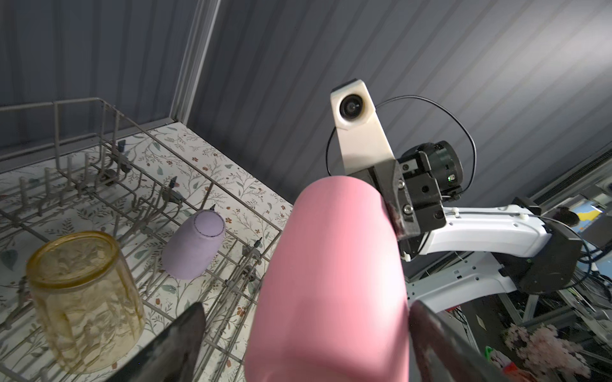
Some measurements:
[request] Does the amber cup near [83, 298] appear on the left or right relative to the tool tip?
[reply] From what I can see, left.
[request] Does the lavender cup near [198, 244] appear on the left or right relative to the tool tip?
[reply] From what I can see, left.
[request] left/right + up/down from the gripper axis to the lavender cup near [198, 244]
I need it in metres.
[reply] You'd move 0.159 metres left and 0.122 metres down.
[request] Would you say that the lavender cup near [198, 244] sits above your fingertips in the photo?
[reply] Yes.
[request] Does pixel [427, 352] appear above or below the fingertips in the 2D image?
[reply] Pixel [427, 352] appears below the fingertips in the 2D image.
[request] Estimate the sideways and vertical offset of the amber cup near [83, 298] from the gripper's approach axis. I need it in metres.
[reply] Shift 0.197 metres left and 0.077 metres down.
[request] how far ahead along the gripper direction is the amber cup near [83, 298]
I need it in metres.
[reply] I'd say 0.067 metres.
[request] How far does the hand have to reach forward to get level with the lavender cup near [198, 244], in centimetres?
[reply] Approx. 18.7 centimetres.
